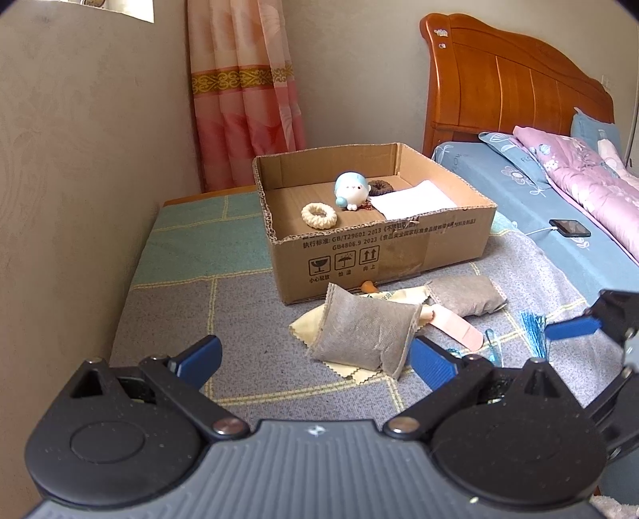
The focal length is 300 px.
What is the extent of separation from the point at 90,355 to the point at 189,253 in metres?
0.182

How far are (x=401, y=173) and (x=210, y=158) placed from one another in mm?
563

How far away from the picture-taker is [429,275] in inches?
12.32

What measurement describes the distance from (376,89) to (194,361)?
4.348ft

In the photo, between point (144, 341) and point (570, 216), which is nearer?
point (144, 341)

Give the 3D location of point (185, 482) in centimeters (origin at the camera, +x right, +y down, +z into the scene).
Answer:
(-2.3, 3.9, 3.9)

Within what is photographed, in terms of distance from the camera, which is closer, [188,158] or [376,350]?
[376,350]

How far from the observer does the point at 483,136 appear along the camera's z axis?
1.064 metres

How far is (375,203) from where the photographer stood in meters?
0.383

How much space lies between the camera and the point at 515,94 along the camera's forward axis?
997 millimetres

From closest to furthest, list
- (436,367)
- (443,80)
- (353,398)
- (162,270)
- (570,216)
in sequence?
(436,367), (353,398), (162,270), (570,216), (443,80)

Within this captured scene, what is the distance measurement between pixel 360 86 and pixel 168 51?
2.808 feet

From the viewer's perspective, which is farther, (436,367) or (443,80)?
(443,80)

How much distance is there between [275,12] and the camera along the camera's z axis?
0.615m

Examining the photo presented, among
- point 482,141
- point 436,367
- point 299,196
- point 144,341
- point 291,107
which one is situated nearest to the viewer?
point 436,367

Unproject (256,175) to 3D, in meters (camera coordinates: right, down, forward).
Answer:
(-0.075, -0.116, 0.360)

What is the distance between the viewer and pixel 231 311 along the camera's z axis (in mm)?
282

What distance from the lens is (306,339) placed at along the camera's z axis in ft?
0.793

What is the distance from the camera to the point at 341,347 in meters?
0.228

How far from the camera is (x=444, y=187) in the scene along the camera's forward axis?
1.222 ft

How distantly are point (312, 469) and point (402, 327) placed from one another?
0.198 m

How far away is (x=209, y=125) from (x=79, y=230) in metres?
0.618

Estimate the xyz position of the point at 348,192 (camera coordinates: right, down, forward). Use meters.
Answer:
(0.042, -0.096, 0.372)
